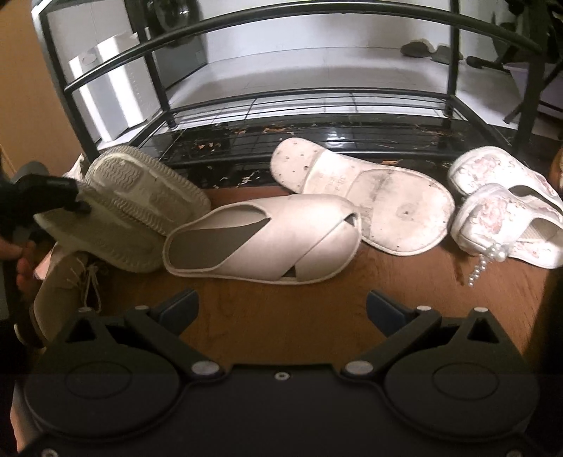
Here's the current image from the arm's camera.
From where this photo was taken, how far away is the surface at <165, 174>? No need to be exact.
Depth: 0.36 meters.

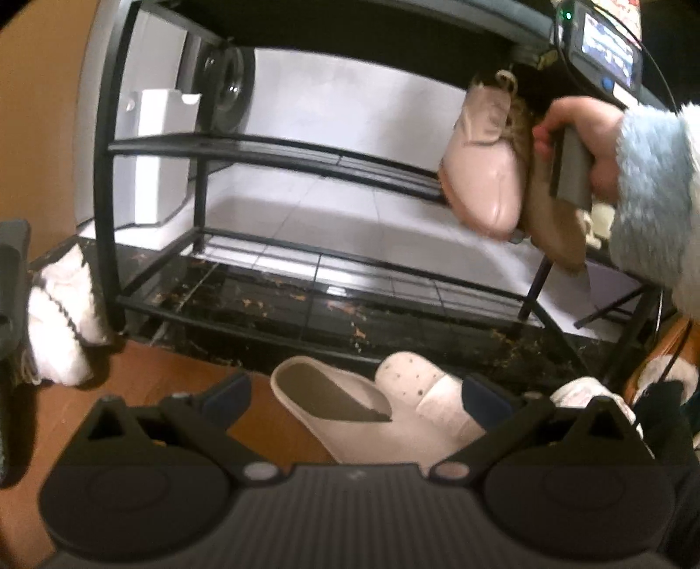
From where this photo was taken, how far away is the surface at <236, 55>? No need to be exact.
Depth: 1.09 meters.

